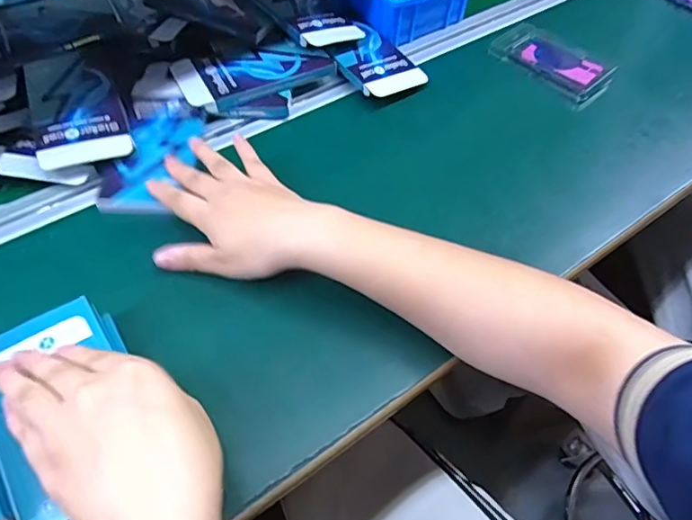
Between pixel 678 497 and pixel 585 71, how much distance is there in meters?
0.469

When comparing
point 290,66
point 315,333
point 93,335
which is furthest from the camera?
point 290,66

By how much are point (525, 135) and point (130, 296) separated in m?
0.404

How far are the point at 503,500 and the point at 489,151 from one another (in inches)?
29.03

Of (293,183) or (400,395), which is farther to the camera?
(293,183)

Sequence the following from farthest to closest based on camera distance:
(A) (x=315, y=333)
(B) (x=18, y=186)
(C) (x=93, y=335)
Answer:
1. (B) (x=18, y=186)
2. (A) (x=315, y=333)
3. (C) (x=93, y=335)

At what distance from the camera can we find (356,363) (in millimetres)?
369

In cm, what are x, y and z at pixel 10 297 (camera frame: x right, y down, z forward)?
(-25.4, 2.8, 39.9)

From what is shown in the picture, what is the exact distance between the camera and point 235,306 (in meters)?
0.387

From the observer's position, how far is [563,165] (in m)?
0.514

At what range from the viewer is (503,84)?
1.844 ft

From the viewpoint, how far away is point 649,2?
0.705 meters

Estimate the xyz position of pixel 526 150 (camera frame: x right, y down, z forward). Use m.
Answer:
(0.183, -0.110, 0.523)

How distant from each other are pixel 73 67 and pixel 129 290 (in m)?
0.252

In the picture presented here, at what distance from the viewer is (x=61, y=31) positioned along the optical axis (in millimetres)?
524

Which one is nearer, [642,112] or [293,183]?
[293,183]

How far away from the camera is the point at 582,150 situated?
52.8 cm

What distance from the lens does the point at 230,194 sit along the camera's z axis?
395 mm

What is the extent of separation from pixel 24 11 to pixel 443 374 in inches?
21.61

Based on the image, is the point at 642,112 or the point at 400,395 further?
the point at 642,112

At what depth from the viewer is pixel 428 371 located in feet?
1.207

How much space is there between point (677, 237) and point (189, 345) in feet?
2.303

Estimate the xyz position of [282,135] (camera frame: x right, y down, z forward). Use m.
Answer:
(-0.061, -0.122, 0.511)
